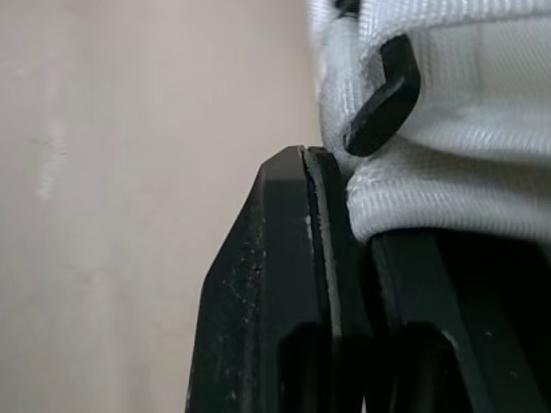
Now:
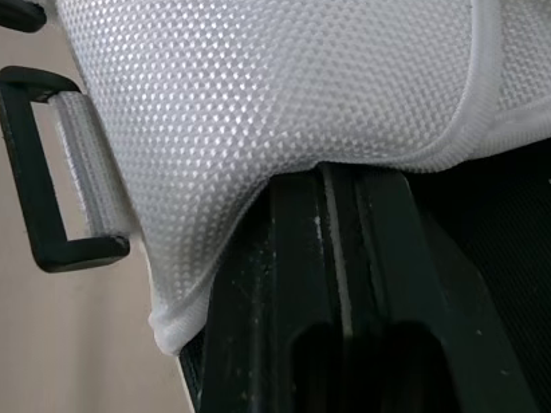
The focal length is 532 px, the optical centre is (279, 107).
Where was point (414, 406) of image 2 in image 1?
on the gripper
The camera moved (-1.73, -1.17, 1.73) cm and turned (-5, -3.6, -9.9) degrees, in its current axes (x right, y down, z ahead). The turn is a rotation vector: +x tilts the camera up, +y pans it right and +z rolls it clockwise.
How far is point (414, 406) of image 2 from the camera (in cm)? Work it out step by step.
Match in image 1: it moves with the camera, so can't triangulate
Depth: about 5.7 cm
